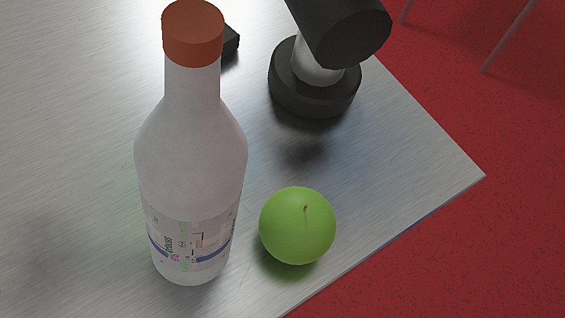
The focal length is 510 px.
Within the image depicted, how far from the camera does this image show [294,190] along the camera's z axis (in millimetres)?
474

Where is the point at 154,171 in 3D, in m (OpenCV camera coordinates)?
(-0.079, 0.008, 0.313)

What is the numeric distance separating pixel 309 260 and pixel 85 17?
410 mm

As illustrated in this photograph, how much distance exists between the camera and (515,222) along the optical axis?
1.666m

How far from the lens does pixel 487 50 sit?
2073 mm

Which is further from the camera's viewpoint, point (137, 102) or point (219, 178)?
point (137, 102)

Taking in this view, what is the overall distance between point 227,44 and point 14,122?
0.251 m

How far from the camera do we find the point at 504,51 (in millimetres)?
2085

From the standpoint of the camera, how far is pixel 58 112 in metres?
0.550

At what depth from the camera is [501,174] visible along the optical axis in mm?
1758

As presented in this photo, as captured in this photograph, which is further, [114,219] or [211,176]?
[114,219]

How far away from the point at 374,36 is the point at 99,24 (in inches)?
13.38

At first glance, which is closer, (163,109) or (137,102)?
(163,109)

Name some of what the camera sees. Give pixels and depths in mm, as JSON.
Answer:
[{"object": "bottle", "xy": [191, 151], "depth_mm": 298}]

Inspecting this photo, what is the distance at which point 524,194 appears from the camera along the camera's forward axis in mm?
1731

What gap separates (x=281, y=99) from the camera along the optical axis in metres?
0.591

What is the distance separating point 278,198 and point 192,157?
0.595 ft

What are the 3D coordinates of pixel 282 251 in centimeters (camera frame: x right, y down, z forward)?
(0.0, 8.4, 46.0)
